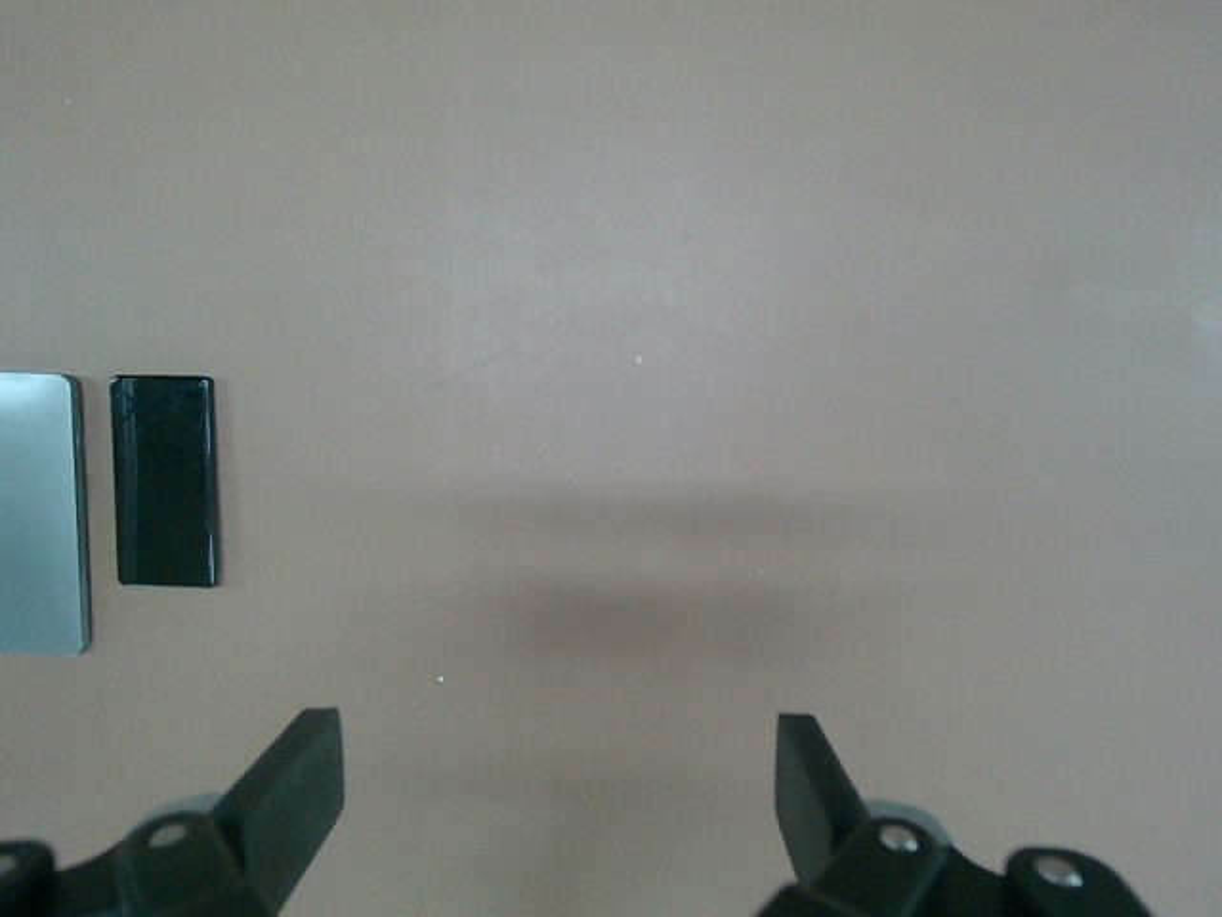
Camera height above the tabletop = 541 mm
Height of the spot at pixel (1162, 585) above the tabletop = 0 mm
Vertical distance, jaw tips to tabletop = 385 mm
